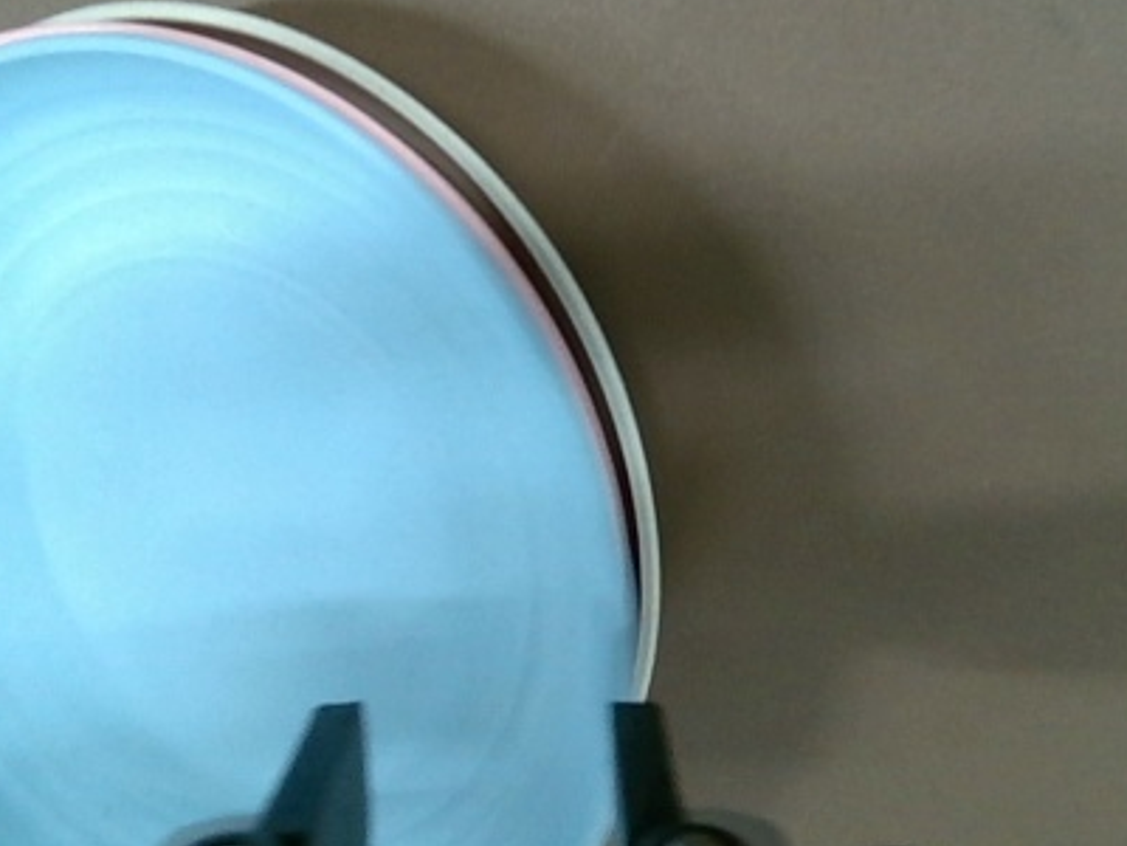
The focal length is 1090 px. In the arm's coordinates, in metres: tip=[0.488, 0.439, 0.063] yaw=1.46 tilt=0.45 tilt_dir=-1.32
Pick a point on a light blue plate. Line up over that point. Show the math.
Light blue plate: pixel (176, 432)
Spot straight below the gripper: (577, 647)
Error right in the picture ≈ -0.094 m
Error up in the picture ≈ 0.027 m
Picture right, in the arm's axes = (cos(yaw), sin(yaw)) = (cos(1.46), sin(1.46)) = (0.111, 0.994)
Picture up, in the arm's axes = (-sin(yaw), cos(yaw)) = (-0.994, 0.111)
Move = error right × picture right + error up × picture up = -0.094 × (0.111, 0.994) + 0.027 × (-0.994, 0.111) = (-0.037, -0.090) m
New position = tip + move = (0.488, 0.439) + (-0.037, -0.090) = (0.451, 0.349) m
Length of the move = √((-0.037)² + (-0.090)²) = 0.097 m
Lined up to begin with (within 0.02 m)? 0.097 ≥ 0.02, so no
